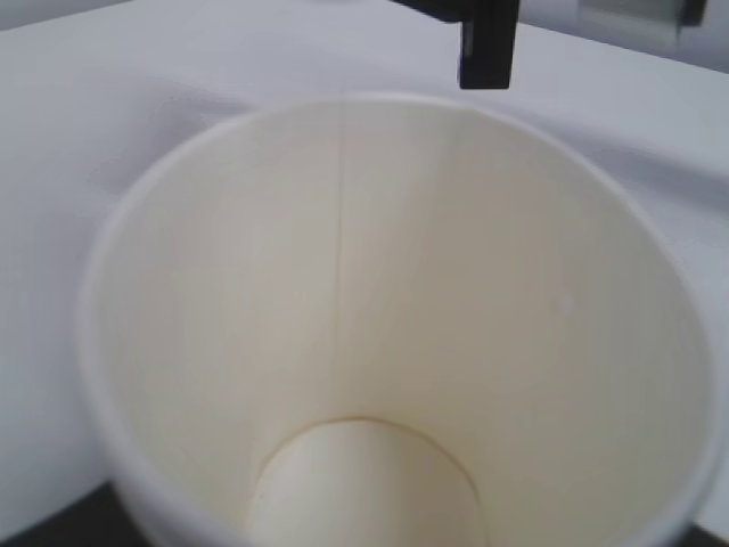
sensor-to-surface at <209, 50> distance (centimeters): 41.5
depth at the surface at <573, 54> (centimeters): 50.3
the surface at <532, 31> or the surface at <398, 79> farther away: surface at <532, 31>
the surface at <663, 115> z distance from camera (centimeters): 39.9
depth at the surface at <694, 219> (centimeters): 28.3
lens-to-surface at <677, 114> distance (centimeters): 40.2
